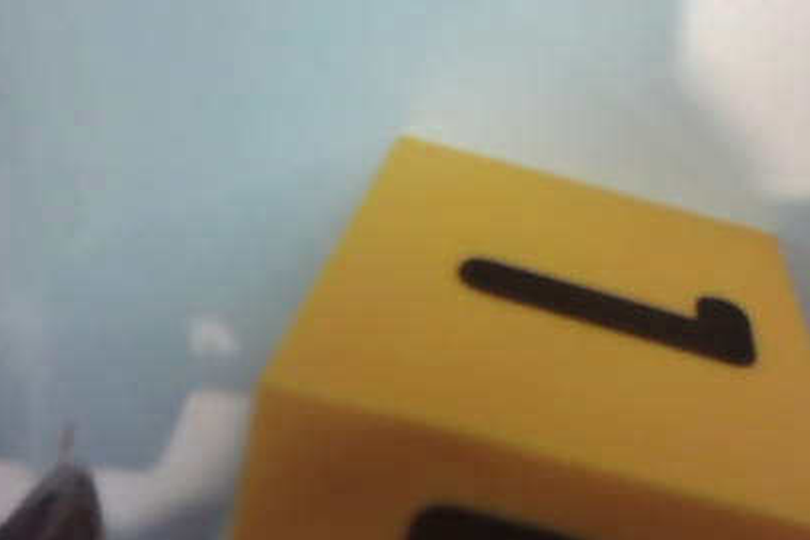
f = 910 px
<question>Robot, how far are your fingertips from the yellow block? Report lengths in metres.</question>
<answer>About 0.03 meters.</answer>
